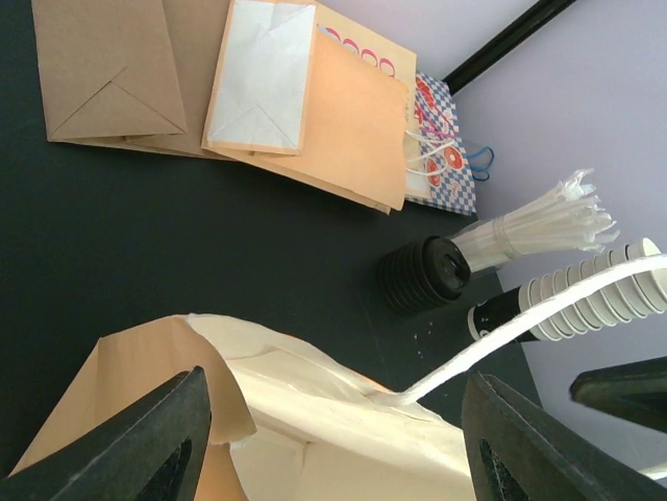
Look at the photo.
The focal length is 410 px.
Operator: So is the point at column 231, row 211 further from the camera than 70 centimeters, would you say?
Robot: no
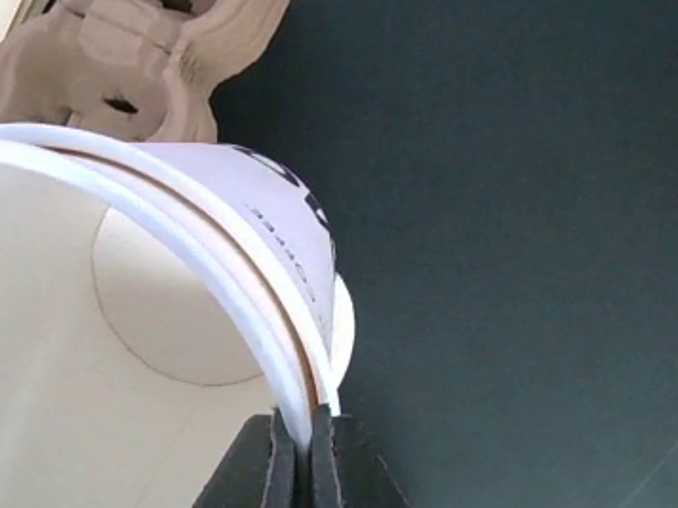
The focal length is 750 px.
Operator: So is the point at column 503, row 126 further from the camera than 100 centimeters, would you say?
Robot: no
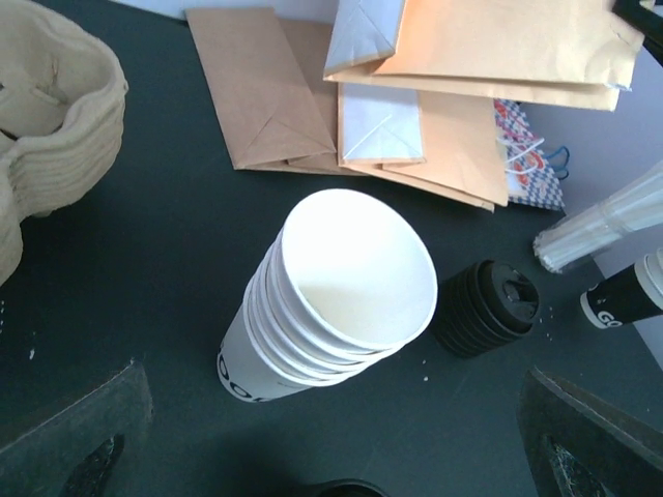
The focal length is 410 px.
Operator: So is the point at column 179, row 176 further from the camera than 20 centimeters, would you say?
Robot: yes
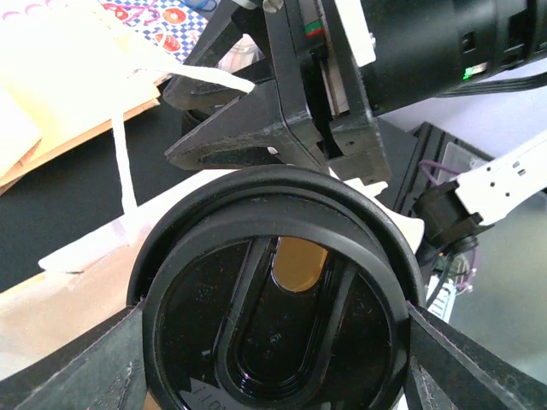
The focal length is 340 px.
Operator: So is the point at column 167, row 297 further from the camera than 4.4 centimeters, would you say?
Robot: yes
